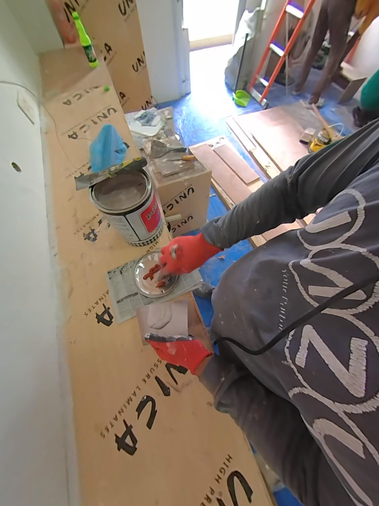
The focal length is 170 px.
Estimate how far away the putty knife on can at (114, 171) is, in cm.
44.3
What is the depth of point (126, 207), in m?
0.452
